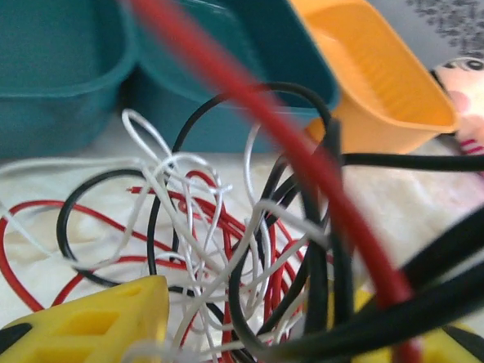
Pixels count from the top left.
Operator: Dragging the pink plush doll at <470, 80> to the right in the image: away from the centre or toward the centre?
Robot: Away from the centre
Operator: Right or left: which direction should I push the pink plush doll at <470, 80> to widen its gap from the photo's centre line?
Robot: Right
